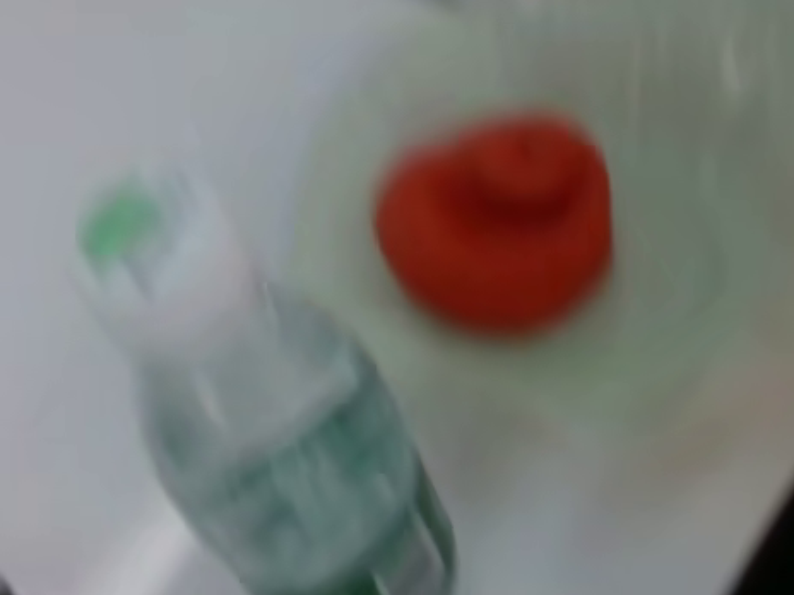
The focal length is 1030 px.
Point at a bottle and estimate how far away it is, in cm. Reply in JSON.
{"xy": [276, 459], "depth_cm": 23.8}
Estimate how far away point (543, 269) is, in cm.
37.0
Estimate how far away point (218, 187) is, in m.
0.486
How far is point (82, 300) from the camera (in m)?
0.460
